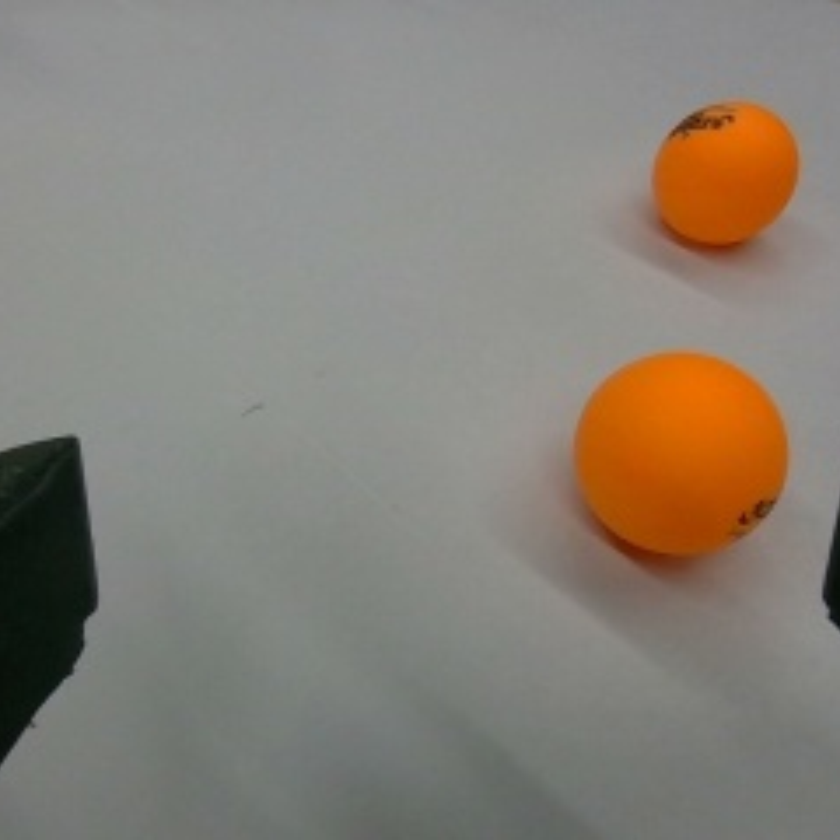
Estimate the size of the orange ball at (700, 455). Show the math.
Physical span ≈ 3.7 cm
Edge pixels: (575, 455), (785, 455)
Span in pixels = 785 − 575 = 210 px
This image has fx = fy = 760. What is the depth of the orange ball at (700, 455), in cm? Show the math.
Distance from the camera = focal length × physical span / span in pixels = 760 × 3.7 / 210 = 13.4 cm
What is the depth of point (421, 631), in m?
0.144
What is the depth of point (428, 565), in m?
0.154
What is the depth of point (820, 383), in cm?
19.5
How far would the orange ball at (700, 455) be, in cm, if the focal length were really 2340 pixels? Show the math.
Distance from the camera = focal length × physical span / span in pixels = 2340 × 3.7 / 210 = 41.2 cm
